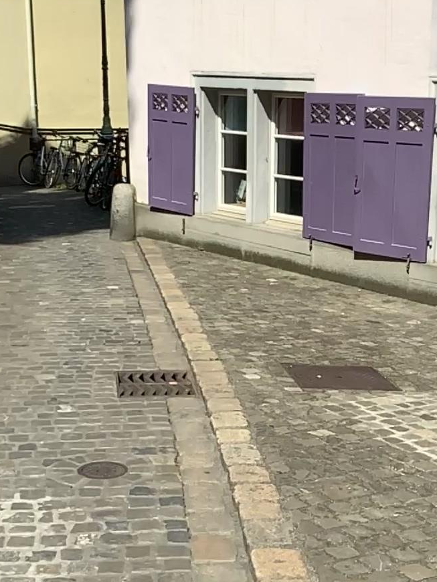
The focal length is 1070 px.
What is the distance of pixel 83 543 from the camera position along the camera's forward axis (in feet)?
10.8

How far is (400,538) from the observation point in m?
3.29

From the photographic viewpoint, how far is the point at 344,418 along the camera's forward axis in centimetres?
467

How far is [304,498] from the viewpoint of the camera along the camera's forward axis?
363 centimetres

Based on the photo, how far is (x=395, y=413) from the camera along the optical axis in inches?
188

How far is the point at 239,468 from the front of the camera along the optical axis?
3.99m

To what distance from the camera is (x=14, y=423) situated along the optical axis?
4.67m
